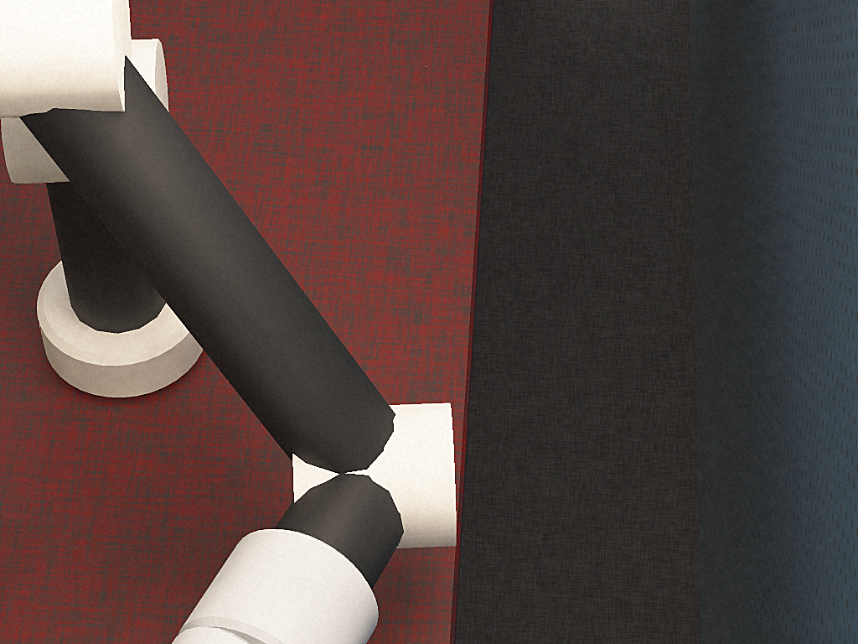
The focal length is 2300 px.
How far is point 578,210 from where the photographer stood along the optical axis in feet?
7.55

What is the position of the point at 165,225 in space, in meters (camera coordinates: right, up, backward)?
(-0.110, 0.040, -0.962)

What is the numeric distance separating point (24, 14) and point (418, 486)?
0.28 m

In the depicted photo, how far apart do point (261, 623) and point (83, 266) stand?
0.27 metres

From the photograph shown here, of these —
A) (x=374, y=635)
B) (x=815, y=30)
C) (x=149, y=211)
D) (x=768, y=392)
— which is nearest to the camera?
(x=149, y=211)

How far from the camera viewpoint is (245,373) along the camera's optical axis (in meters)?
1.00

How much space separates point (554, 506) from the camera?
2077 millimetres

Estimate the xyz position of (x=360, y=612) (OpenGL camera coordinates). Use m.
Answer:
(-0.029, -0.125, -0.989)

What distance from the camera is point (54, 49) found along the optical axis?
2.987 feet

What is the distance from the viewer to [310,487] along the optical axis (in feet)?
3.38

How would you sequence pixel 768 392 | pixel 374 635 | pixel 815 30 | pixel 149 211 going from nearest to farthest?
pixel 149 211 → pixel 374 635 → pixel 815 30 → pixel 768 392

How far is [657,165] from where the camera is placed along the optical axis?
2.34 meters

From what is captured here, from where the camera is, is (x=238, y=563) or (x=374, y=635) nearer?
(x=238, y=563)

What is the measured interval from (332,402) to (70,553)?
8.21 inches

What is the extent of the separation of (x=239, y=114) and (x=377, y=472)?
0.37 meters

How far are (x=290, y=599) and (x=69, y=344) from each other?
10.96 inches

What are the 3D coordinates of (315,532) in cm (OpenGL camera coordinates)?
(-5.0, -9.2, -100.6)

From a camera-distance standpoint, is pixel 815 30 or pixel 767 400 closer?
pixel 815 30

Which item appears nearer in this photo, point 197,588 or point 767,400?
point 197,588

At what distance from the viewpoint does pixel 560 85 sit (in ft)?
7.92

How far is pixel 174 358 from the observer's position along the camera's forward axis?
120.2 centimetres

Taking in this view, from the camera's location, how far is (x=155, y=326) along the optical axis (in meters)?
1.20

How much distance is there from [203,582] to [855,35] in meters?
0.43
